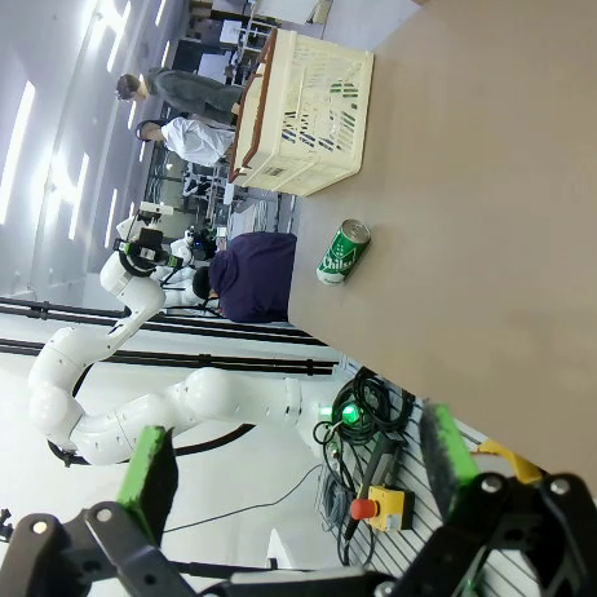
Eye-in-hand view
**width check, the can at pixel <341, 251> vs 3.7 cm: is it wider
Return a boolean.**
true

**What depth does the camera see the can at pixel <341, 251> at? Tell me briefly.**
Relative to the camera, the can at pixel <341, 251> sits at a depth of 78.6 cm.

